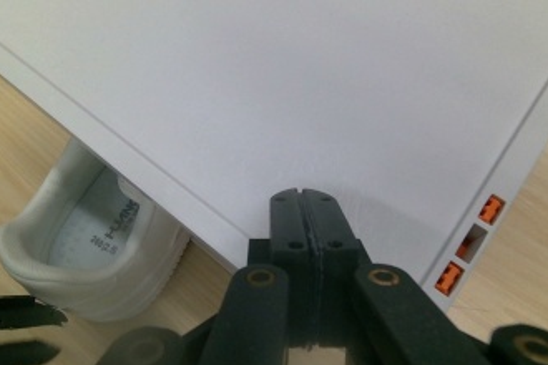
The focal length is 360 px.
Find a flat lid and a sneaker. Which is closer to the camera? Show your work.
Flat lid: pixel (291, 92), depth ≈ 12.9 cm
Sneaker: pixel (95, 249), depth ≈ 23.1 cm
Compare the depths: 12.9 < 23.1
Closer: flat lid
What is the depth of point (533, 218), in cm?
28.1
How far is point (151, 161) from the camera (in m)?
0.12
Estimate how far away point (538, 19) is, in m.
0.13
